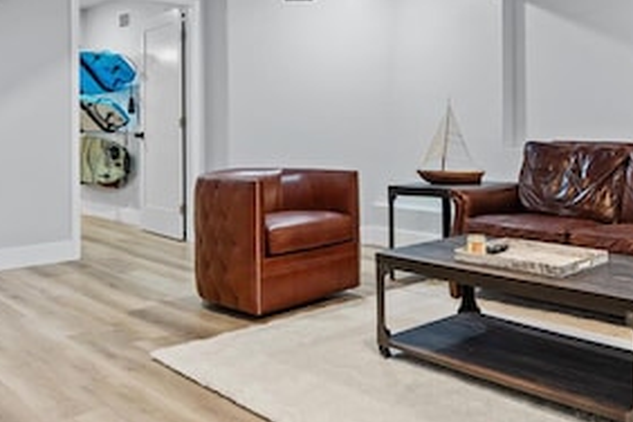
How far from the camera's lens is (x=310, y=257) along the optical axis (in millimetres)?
3824

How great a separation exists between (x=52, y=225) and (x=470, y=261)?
3658 mm

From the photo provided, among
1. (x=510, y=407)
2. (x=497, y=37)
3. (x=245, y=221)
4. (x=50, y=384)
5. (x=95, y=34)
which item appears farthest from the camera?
(x=95, y=34)

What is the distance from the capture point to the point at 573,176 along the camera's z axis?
3.91m

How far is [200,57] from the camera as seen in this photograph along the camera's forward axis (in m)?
6.04

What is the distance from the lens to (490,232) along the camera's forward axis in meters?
3.66

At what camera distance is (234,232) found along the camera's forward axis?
3.70 m

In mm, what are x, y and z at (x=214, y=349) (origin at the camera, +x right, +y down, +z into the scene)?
(-431, 595, 3245)

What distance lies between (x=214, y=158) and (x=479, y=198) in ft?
9.33

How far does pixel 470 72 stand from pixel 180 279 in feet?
8.57

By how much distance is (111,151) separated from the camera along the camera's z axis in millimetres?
7620

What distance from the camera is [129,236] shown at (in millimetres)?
6471

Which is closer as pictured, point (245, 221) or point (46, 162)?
point (245, 221)

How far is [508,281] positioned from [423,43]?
3406 mm

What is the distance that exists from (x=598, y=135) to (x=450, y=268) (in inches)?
89.0

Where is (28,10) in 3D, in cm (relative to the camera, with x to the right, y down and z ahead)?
(-204, -146, 504)

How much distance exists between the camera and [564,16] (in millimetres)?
4409

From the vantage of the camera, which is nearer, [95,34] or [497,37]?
[497,37]

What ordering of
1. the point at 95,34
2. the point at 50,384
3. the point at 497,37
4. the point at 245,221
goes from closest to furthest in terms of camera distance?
1. the point at 50,384
2. the point at 245,221
3. the point at 497,37
4. the point at 95,34

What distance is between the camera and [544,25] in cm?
456

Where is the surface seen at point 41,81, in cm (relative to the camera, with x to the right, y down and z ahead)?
(-196, -97, 516)

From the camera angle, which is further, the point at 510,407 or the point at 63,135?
the point at 63,135

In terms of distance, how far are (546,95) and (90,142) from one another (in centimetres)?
538
